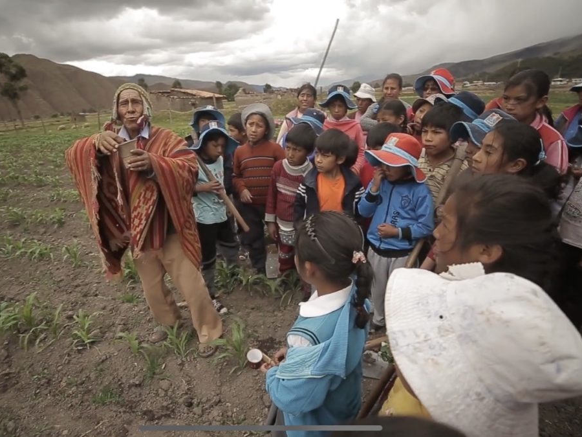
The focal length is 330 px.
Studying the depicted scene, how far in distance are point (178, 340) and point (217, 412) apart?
739mm

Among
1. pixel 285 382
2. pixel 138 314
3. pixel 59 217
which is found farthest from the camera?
pixel 59 217

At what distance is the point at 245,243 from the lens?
383cm

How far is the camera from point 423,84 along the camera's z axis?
4.40m

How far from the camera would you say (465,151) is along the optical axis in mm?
2608

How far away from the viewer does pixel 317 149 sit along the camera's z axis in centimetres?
271

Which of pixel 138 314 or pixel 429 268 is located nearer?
pixel 429 268

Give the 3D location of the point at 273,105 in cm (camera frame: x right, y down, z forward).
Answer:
(-132, -807, 2393)

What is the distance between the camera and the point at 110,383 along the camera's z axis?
8.18ft

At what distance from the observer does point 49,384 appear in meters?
2.49

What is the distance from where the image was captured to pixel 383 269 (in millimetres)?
2685

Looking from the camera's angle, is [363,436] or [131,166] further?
[131,166]

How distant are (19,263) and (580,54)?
45.9 m

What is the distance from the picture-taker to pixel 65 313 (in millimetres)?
3287

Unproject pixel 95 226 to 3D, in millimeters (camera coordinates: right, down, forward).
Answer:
(-1516, 64, 2459)

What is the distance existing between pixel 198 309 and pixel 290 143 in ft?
5.43

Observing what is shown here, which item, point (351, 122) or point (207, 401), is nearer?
point (207, 401)

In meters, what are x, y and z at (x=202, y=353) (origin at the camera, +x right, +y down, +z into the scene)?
(-0.76, 1.13, 2.76)

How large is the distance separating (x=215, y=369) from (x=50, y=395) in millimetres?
1257

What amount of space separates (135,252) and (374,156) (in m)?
1.91

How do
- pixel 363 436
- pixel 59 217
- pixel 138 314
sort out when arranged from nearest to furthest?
pixel 363 436 → pixel 138 314 → pixel 59 217

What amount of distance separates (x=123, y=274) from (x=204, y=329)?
146 centimetres

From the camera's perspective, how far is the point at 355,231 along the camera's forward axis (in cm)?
152
